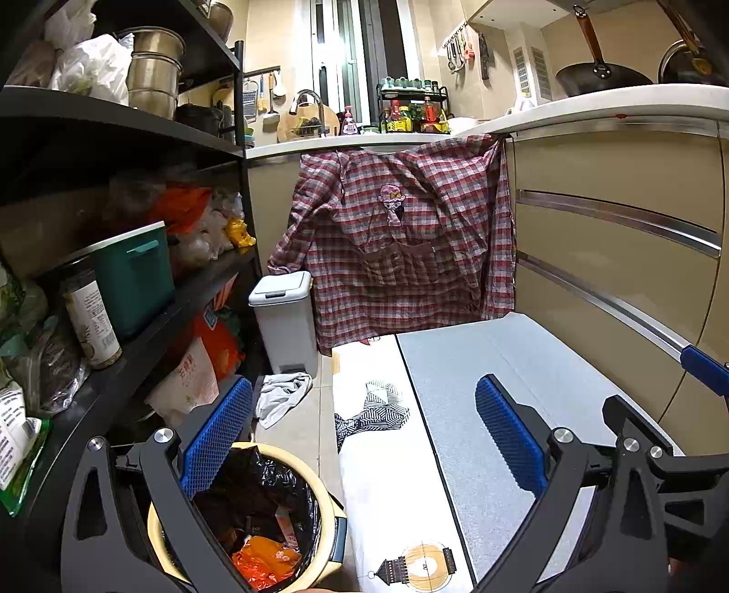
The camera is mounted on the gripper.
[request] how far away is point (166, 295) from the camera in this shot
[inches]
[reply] 17.7
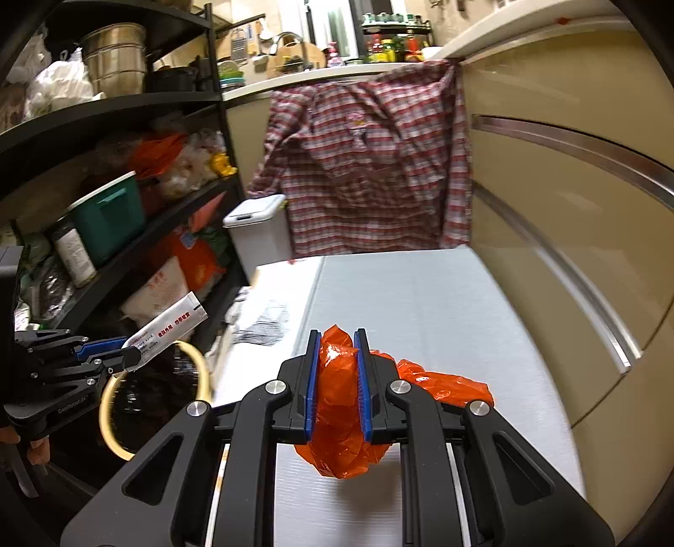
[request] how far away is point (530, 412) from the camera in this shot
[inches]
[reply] 9.0
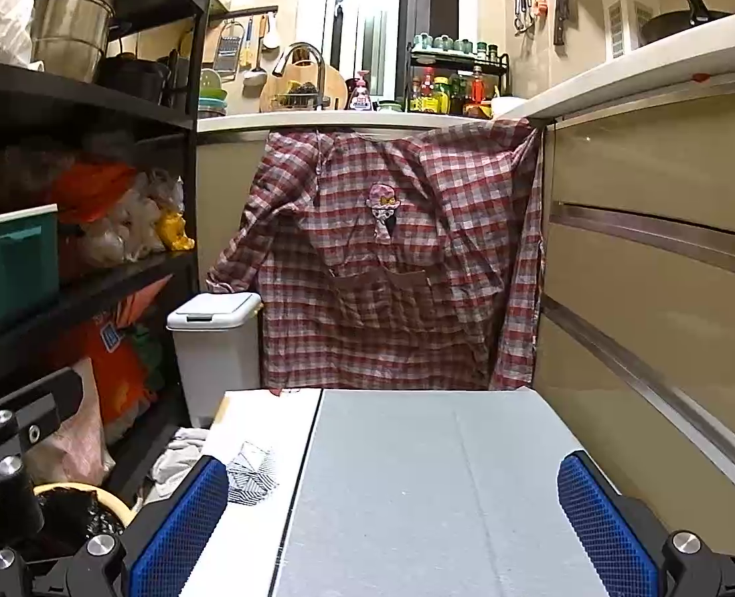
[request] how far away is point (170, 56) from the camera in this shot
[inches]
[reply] 36.9
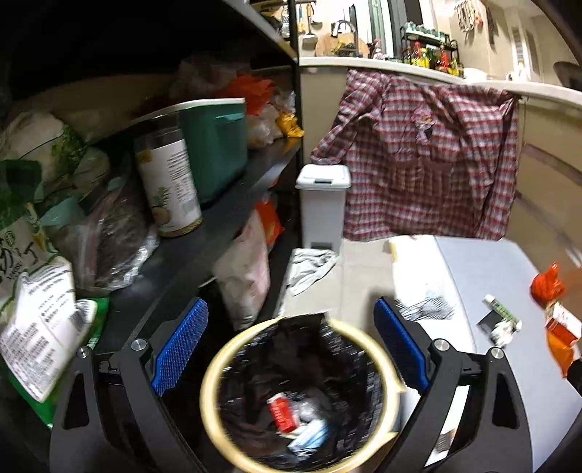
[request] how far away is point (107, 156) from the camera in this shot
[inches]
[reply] 9.1
